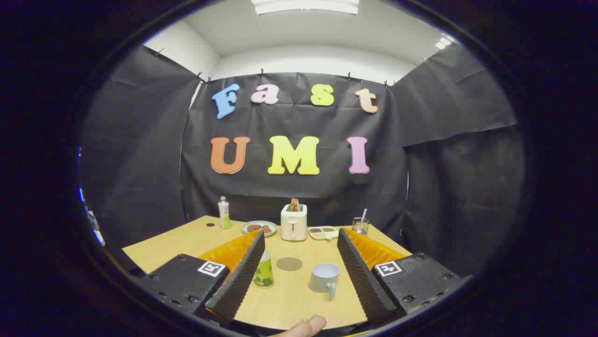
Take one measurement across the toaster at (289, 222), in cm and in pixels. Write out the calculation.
Physical span ≈ 11.9 cm
Opposite edges: (280, 222), (306, 222)
Apparent span = 306 - 280 = 26 px
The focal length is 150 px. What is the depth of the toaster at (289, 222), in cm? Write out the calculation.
Distance from the camera = focal length · physical span / apparent span = 150 · 11.9 / 26 = 68.7 cm
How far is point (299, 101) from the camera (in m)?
1.049
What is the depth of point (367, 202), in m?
1.003
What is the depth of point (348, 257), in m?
0.104
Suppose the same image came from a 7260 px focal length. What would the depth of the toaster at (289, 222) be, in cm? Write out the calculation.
Distance from the camera = focal length · physical span / apparent span = 7260 · 11.9 / 26 = 3322.8 cm
